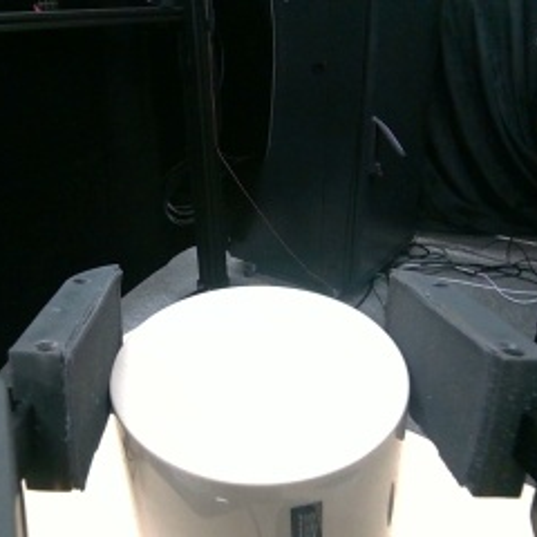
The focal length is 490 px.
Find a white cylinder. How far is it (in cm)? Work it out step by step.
Pixel: (260, 374)
Endpoints: (115, 411), (403, 411)
Size in pixels = 403 - 115 = 288 px
True size ≈ 4.2 cm
Depth = focal length * true size / size in pixels = 490 * 4.2 / 288 = 7.1 cm
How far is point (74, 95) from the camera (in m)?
1.344
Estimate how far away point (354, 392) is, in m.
0.071
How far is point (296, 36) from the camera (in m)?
1.531
